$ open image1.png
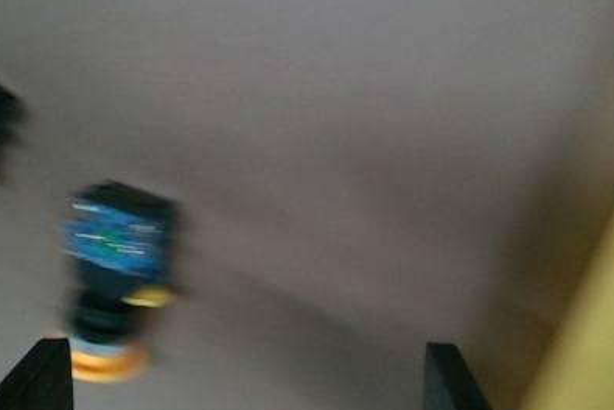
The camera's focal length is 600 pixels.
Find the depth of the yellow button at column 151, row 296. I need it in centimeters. 24.1 cm.
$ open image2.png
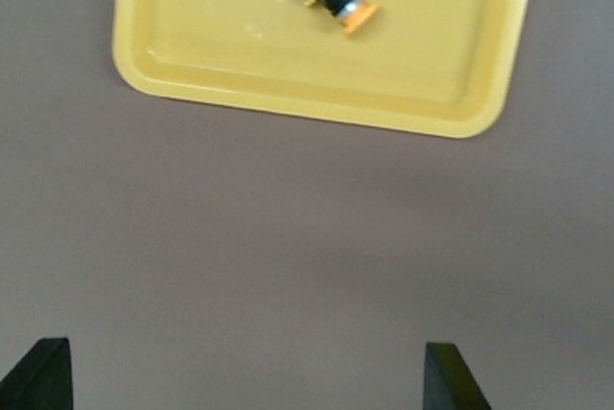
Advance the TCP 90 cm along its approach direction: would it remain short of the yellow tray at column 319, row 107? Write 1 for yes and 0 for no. 0
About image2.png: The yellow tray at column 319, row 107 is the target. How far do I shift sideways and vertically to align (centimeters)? Right by 3.7 cm, up by 4.4 cm.
